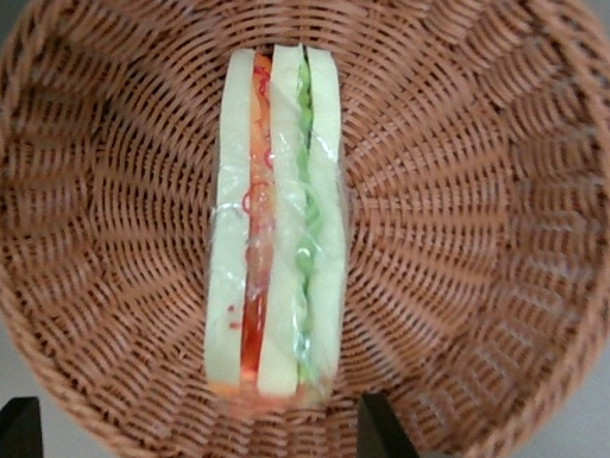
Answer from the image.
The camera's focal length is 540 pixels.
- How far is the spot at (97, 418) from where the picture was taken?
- 26.6 cm.
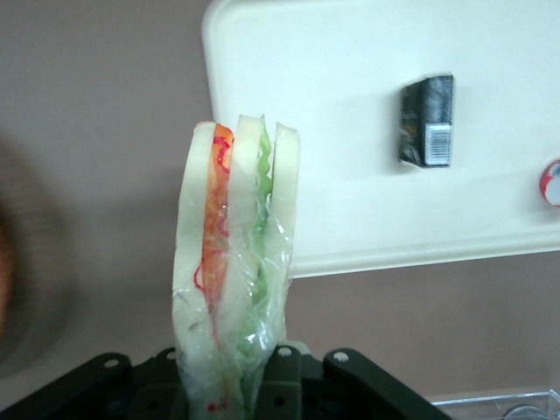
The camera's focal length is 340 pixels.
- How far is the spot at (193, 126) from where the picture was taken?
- 32.5 cm.
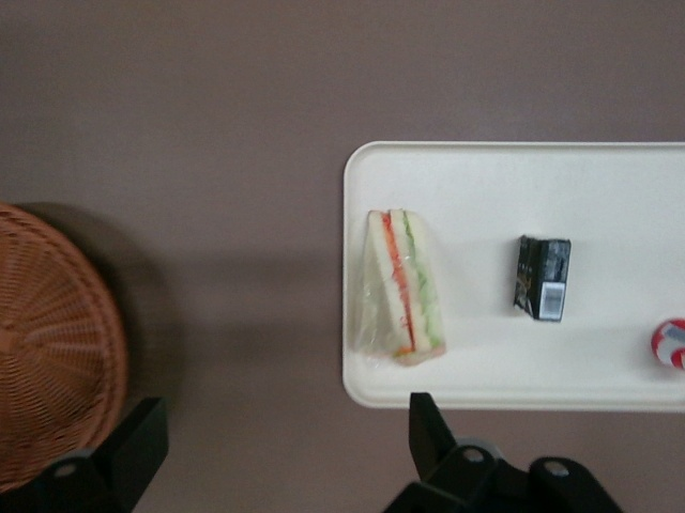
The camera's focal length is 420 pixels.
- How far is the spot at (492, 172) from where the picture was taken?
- 39.8 cm.
